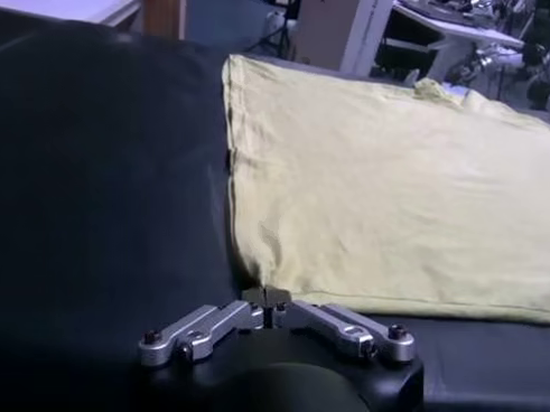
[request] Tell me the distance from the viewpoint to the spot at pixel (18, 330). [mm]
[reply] 179 millimeters
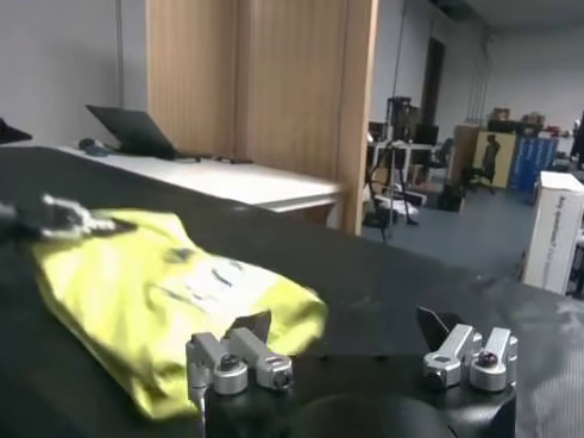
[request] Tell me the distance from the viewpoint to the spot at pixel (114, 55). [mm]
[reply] 3255 millimeters
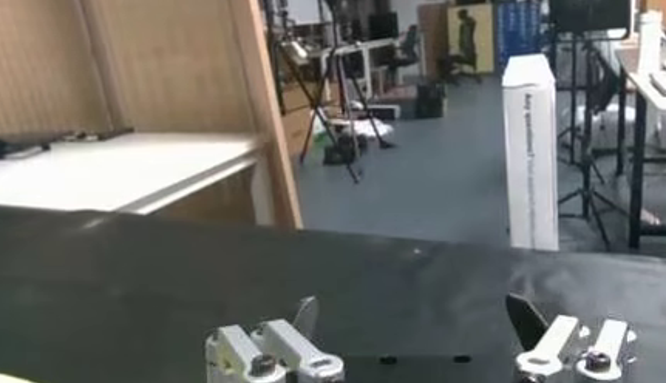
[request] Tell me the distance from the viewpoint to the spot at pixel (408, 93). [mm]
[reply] 5678 millimeters
